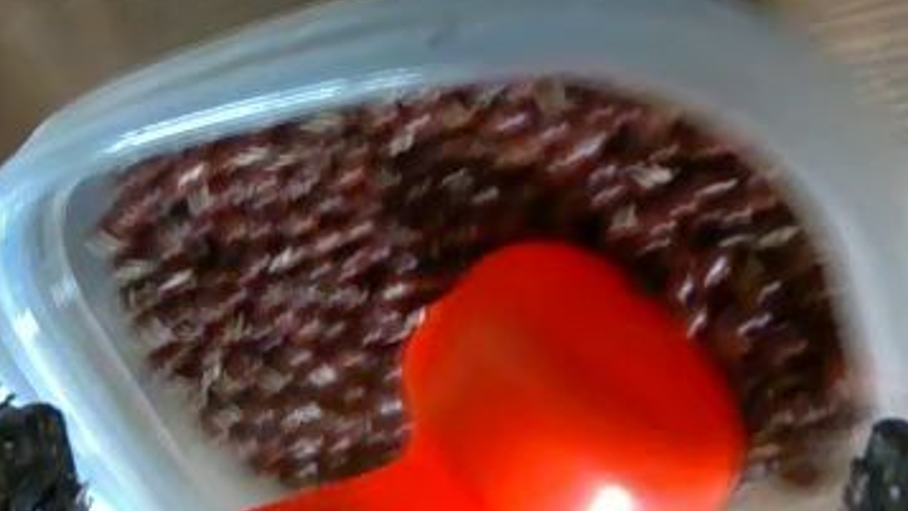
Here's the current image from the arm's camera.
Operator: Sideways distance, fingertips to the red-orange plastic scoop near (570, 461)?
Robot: Right by 14 mm
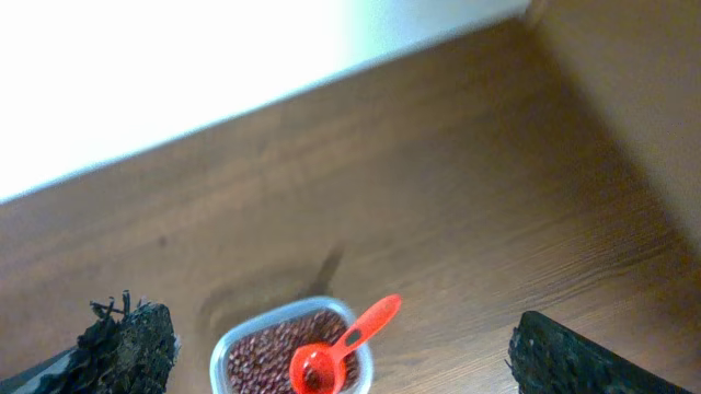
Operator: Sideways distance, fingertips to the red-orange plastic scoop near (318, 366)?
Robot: Left by 33 mm
